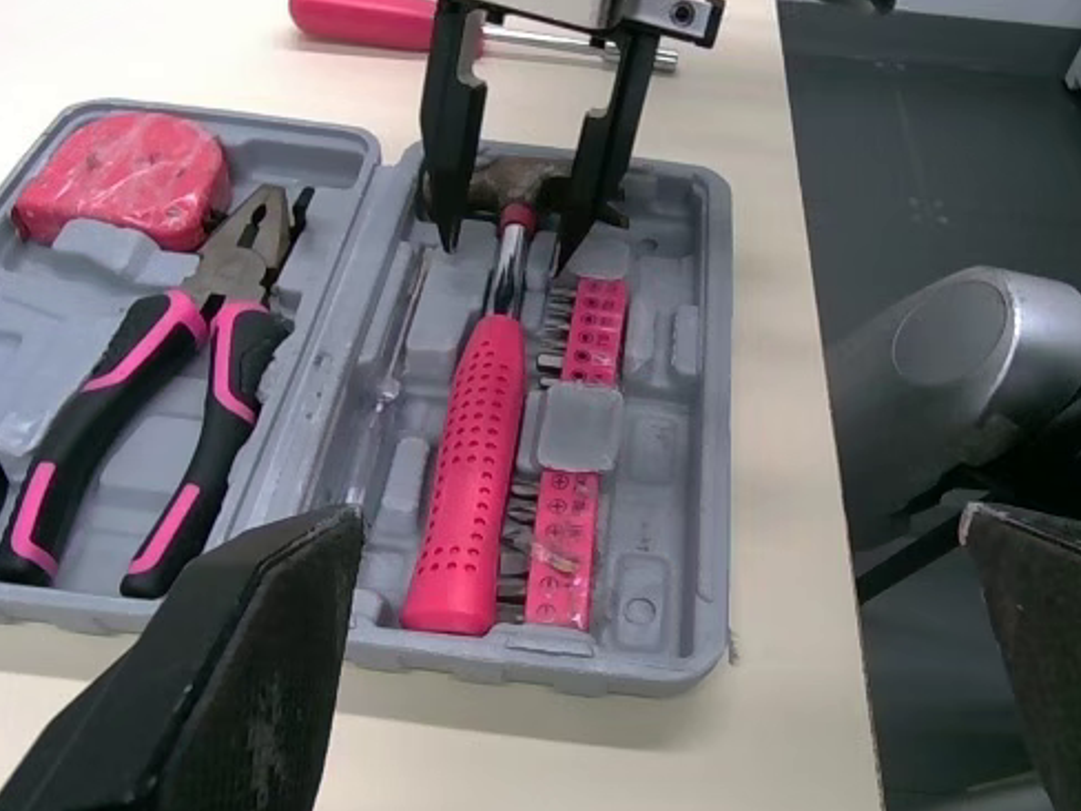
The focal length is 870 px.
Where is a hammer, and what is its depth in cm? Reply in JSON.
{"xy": [472, 448], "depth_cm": 23.7}
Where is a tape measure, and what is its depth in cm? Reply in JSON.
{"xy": [100, 169], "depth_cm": 29.0}
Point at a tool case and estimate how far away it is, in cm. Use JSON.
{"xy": [659, 557], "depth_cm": 23.8}
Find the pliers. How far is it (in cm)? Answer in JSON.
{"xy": [238, 302], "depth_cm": 26.3}
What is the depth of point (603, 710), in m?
0.22
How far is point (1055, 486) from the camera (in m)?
0.34
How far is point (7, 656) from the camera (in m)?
0.21
